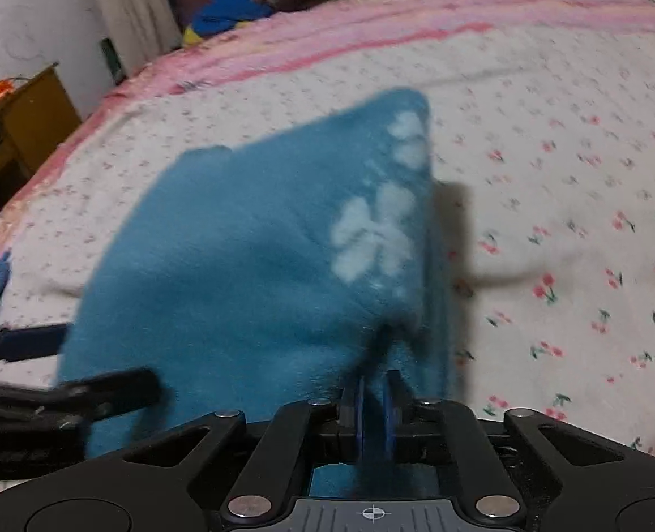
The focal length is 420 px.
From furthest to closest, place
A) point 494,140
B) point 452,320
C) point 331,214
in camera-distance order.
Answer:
point 494,140 > point 452,320 > point 331,214

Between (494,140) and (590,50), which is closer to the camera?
(494,140)

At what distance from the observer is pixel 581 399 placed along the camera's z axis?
0.534ft

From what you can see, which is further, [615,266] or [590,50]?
[590,50]

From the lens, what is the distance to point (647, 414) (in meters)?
0.14

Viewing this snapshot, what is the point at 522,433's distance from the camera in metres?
0.07

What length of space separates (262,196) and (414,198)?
0.278ft

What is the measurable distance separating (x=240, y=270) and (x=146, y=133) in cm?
54.8

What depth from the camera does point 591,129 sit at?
0.992 ft

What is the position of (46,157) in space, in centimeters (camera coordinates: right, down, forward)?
(-104.8, -40.2, 126.1)

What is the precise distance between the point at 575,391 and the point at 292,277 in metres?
0.14

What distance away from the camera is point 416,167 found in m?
0.20

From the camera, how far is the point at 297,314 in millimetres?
172

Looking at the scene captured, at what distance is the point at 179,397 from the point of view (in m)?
0.17

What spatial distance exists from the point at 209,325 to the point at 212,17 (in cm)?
200.6

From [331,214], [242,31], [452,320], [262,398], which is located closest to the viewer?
[262,398]

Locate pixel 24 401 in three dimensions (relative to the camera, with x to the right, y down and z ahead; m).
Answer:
(-0.112, 0.047, 0.118)

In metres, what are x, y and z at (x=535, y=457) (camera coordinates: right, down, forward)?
(0.036, 0.034, 0.063)

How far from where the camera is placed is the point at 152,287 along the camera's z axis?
0.679ft

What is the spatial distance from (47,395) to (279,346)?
98mm

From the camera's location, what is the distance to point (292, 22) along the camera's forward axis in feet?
3.19

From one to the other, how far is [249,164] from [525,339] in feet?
0.64

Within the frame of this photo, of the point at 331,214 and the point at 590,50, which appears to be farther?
the point at 590,50
